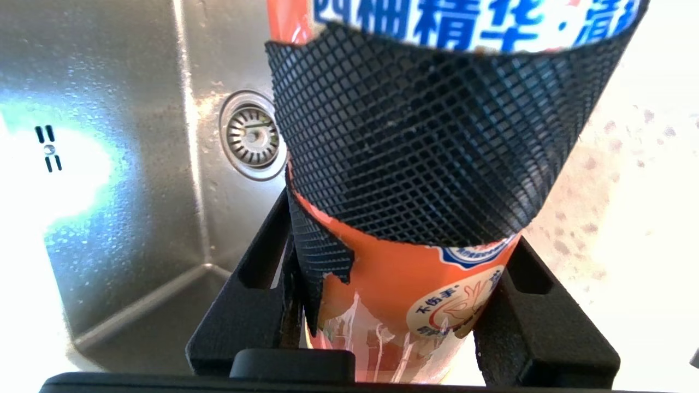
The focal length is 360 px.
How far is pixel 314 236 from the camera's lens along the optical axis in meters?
0.080

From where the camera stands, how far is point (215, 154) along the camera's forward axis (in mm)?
497

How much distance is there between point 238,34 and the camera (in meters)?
0.426

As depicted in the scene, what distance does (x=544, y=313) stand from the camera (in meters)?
0.082

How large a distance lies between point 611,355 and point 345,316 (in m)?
0.057

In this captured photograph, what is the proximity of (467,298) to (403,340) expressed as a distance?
0.019 metres

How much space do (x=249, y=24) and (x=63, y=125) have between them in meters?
0.228

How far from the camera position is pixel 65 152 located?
37.4cm

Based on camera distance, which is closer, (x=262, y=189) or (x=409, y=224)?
(x=409, y=224)

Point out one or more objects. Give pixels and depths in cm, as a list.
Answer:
- bottle [415,284]: 7.7 cm

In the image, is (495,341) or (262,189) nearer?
(495,341)

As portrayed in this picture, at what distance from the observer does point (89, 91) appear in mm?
380

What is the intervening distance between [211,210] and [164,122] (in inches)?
5.62

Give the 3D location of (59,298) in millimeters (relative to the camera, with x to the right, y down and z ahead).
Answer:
(-340, 115, 409)

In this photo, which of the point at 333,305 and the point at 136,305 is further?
the point at 136,305

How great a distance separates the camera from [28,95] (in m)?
0.339

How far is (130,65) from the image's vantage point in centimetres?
41.0

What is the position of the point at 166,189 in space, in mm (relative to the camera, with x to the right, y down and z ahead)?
(-254, -15, 486)
